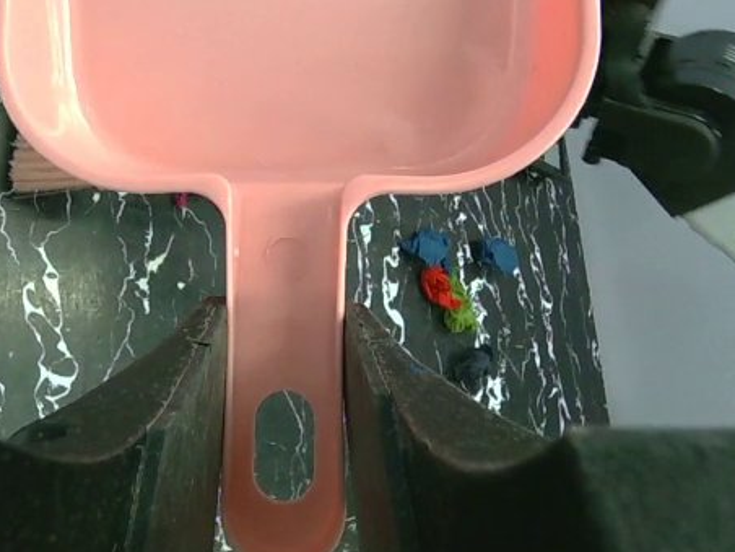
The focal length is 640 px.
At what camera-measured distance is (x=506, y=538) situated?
44 millimetres

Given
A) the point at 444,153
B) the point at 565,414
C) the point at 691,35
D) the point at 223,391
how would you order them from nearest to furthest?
the point at 223,391, the point at 444,153, the point at 691,35, the point at 565,414

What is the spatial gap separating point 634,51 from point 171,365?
28.6cm

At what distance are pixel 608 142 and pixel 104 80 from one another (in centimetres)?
24.8

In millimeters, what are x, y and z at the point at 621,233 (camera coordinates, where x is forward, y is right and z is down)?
(908, 344, -59)

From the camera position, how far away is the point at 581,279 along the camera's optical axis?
2.975 feet

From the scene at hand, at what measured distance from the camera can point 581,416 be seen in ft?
2.78

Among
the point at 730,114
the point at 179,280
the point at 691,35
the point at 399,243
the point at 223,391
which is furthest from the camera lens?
the point at 399,243

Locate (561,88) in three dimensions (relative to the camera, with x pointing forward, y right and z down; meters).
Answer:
(0.149, 0.044, -0.043)

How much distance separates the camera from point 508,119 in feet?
0.53

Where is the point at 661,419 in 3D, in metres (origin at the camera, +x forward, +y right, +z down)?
(0.870, 0.372, 0.181)

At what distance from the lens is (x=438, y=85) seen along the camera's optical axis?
0.16m

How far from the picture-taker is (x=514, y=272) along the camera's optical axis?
79.3 cm

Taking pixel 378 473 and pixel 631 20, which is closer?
pixel 378 473

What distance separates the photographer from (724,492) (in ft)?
0.12

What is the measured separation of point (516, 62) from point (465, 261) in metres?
0.57

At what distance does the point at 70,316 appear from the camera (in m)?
0.41

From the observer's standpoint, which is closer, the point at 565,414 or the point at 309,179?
the point at 309,179

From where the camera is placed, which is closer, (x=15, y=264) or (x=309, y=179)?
(x=309, y=179)

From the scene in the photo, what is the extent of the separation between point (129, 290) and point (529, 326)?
0.51 meters

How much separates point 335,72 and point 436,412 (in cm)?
10.4

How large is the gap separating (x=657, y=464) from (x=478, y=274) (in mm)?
717

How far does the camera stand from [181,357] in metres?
0.10
